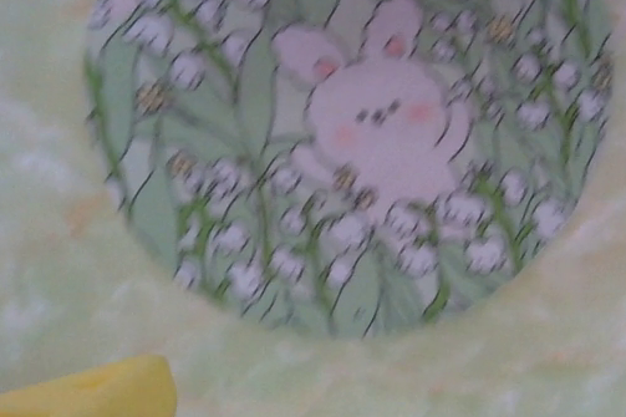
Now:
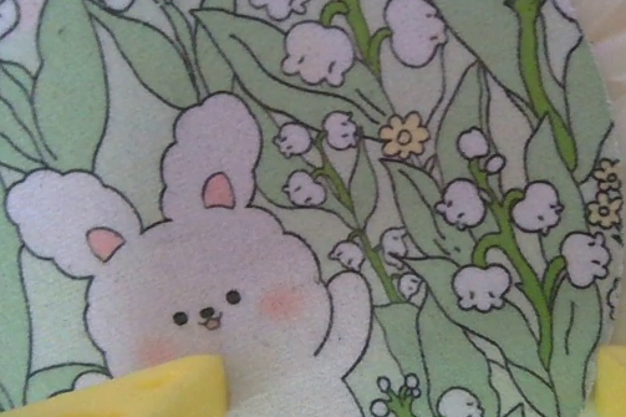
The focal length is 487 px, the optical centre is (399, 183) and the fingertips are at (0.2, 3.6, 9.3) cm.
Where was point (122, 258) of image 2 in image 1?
[333, 78]
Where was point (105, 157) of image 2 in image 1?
[334, 21]
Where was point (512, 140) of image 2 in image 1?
[556, 37]
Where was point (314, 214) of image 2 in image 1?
[445, 65]
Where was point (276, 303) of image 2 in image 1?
[417, 113]
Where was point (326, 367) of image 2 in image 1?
[440, 153]
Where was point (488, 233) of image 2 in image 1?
[539, 85]
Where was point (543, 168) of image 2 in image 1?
[571, 53]
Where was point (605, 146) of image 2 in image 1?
[604, 46]
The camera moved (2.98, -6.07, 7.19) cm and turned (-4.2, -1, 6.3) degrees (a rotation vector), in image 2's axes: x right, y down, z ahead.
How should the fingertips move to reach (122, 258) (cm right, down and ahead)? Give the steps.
Same point in image 1: (333, 78)
Lens distortion: small
With the camera's turn undone = (333, 78) rotated by (4.2, 1, -6.3) degrees = (327, 48)
Parallax in y = 48 - 258 = -210 px
Pixels from centre = 48 - 183 = -135 px
Depth = (focal length × move down - pixels from centre × move ahead) / parallax = (487 × (-6.07) - (-135) × 7.19) / (-210) = (-2956.09 - (-970.65)) / (-210) = -1985.44 / (-210) = 9.5 cm
Right of the camera = (x - centre x) × depth / focal length = (122 - 399) × 9.5 / 487 = -5.4 cm
Down from the camera = (y - centre y) × depth / focal length = (258 - 183) × 9.5 / 487 = 1.5 cm
Offset = (right, down, depth) - fingertips = (-5.4, 1.5, 9.5) - (0.2, 3.6, 9.3) = (-5.6, -2.1, 0.2) cm
If I closed now, would that point be between the fingertips? no
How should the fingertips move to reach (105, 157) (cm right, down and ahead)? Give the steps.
Same point in image 1: (334, 21)
Lens distortion: small
With the camera's turn undone = (334, 21) rotated by (4.2, 1, -6.3) degrees = (321, -11)
Parallax in x = 321 - 105 = 216 px
Pixels from centre = 321 - 399 = -78 px
Depth = (focal length × move right - pixels from centre × move ahead) / parallax = (487 × 2.98 - (-78) × 7.19) / 216 = (1451.26 - (-560.82)) / 216 = 2012.08 / 216 = 9.3 cm
Right of the camera = (x - centre x) × depth / focal length = (105 - 399) × 9.3 / 487 = -5.6 cm
Down from the camera = (y - centre y) × depth / focal length = (157 - 183) × 9.3 / 487 = -0.5 cm
Offset = (right, down, depth) - fingertips = (-5.6, -0.5, 9.3) - (0.2, 3.6, 9.3) = (-5.8, -4.1, 0.0) cm
If I closed now, would that point be between the fingertips? no
